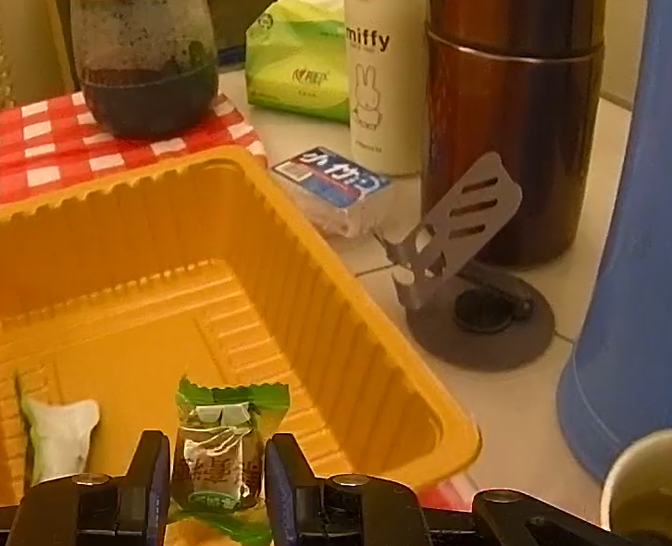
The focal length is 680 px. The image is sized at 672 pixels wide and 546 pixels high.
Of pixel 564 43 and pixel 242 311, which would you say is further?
pixel 242 311

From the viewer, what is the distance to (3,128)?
63.0 cm

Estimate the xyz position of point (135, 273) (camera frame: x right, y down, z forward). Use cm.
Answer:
(-12.6, 0.0, 42.4)

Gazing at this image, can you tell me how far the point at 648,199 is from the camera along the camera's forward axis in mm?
257

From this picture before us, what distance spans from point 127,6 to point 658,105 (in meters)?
0.43

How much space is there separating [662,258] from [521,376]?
5.19 inches

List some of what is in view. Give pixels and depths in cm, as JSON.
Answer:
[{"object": "yellow tray", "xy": [414, 385], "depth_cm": 27.4}, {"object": "green-wrapped candy", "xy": [219, 454], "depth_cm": 13.8}, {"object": "white snack", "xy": [62, 431], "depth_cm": 30.3}]

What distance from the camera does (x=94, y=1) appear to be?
521mm

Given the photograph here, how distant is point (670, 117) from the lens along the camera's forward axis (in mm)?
234

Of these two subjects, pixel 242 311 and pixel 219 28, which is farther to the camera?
pixel 219 28

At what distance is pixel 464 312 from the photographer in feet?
1.30

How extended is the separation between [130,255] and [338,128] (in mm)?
256

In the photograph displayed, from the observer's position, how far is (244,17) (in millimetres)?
1426

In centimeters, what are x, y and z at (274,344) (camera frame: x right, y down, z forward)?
(-3.4, 4.0, 38.2)

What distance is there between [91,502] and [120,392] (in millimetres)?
275

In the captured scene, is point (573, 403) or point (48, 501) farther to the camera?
point (573, 403)

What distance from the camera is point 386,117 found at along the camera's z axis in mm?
501

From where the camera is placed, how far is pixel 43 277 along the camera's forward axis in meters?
0.40
